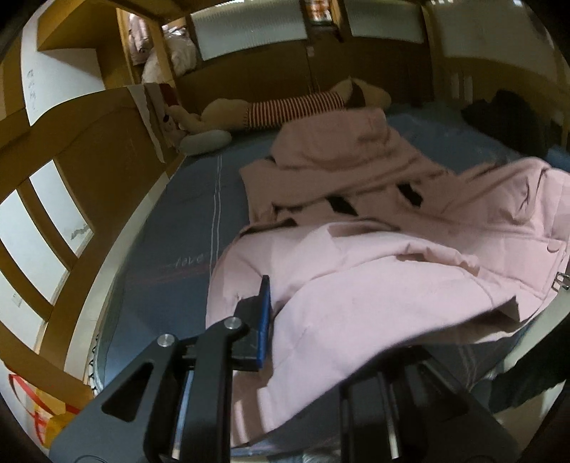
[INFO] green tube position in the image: no green tube in this image
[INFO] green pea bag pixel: no green pea bag in this image
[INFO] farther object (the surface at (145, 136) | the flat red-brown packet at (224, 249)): not in view
